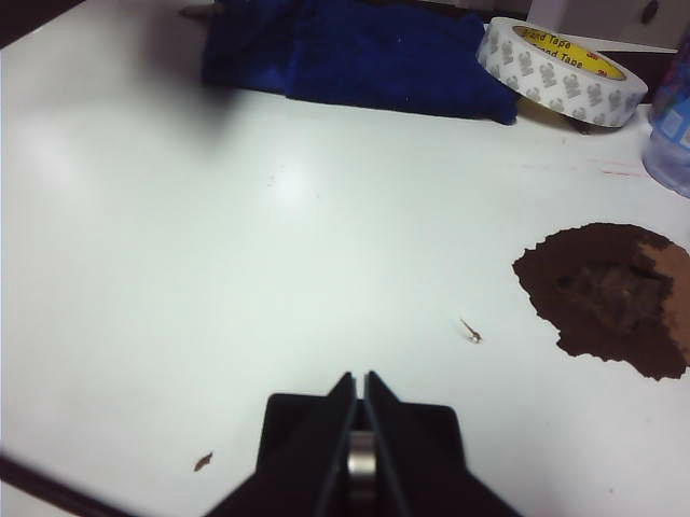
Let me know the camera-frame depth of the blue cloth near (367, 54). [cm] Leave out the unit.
33.5

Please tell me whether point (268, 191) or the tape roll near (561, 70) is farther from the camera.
tape roll near (561, 70)

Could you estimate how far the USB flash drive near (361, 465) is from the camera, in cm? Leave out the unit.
7.2

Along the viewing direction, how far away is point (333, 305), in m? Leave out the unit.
0.184

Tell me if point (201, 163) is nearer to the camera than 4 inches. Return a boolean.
False

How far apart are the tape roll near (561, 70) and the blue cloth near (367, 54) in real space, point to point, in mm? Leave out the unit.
124

